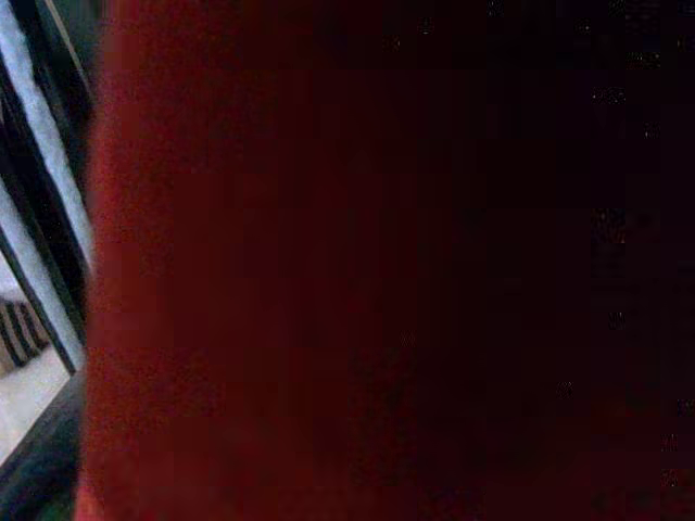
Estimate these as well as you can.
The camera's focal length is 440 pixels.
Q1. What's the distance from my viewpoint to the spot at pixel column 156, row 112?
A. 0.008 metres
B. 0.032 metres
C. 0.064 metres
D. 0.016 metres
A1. C

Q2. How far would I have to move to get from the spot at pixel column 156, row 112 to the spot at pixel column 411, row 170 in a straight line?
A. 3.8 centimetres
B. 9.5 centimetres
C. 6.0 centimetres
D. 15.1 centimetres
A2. A

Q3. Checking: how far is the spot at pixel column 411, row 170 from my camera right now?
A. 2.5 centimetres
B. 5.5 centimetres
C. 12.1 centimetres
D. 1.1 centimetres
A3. B

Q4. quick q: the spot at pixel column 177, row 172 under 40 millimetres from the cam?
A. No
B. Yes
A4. A

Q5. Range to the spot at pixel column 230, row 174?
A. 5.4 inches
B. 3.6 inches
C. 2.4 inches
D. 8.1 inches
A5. C

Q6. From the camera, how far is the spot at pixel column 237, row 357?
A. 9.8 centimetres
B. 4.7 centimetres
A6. B

